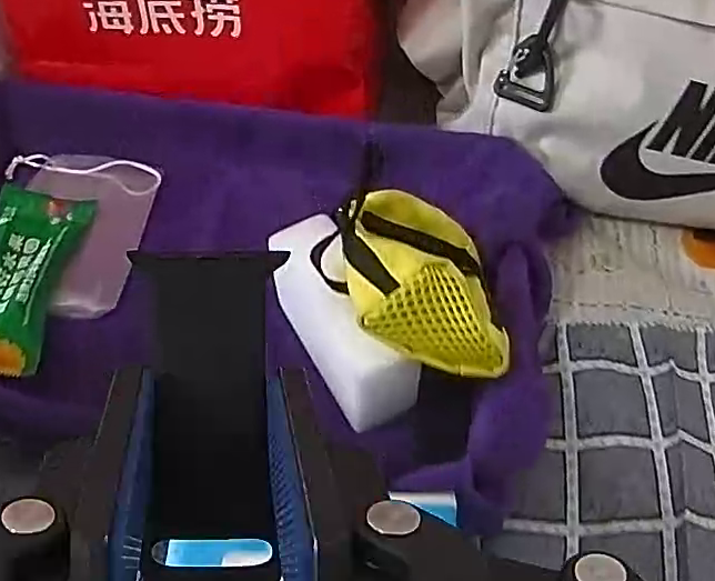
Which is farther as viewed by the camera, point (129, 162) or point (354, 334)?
point (129, 162)

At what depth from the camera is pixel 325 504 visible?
0.272 ft

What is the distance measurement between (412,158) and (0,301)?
0.737ft

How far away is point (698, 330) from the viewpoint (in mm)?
325

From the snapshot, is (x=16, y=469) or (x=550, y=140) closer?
(x=16, y=469)

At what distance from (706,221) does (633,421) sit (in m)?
0.140

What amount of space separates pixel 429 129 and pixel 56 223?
0.680 feet

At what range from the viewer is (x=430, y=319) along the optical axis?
0.782 ft

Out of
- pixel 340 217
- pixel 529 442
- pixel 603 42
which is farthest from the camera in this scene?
pixel 603 42

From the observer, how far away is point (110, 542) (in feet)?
0.237

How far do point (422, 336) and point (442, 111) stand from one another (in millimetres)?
210

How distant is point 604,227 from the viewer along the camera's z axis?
0.377m

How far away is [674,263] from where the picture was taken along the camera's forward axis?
360 mm

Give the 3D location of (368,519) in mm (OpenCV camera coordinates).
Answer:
(2, 28, 81)

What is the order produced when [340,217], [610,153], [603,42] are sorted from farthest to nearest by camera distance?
[610,153], [603,42], [340,217]

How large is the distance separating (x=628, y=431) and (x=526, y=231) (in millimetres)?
104

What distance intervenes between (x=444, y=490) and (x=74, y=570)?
6.45 inches

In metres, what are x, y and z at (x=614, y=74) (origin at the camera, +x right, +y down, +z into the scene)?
(0.134, -0.103, 0.318)

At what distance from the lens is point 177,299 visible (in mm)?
121

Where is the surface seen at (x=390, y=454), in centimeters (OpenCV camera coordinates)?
(1.5, 6.7, 27.5)

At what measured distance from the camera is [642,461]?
278mm

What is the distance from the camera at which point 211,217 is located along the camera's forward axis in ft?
1.174

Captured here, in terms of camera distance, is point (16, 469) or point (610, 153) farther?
point (610, 153)
